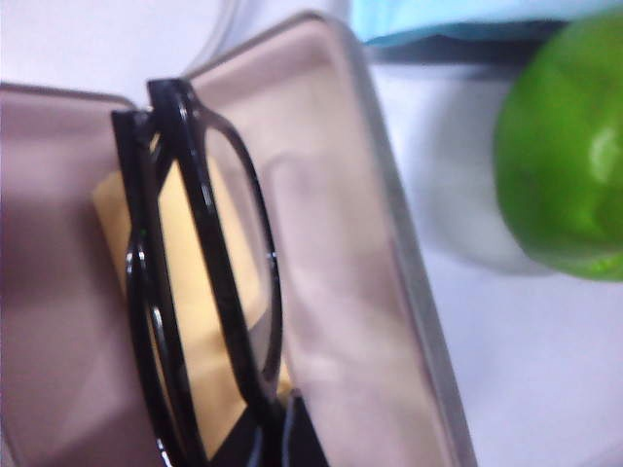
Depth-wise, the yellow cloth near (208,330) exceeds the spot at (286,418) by 4 centimetres.
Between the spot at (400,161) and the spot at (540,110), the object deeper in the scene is the spot at (400,161).
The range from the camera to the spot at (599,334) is 17 centimetres.
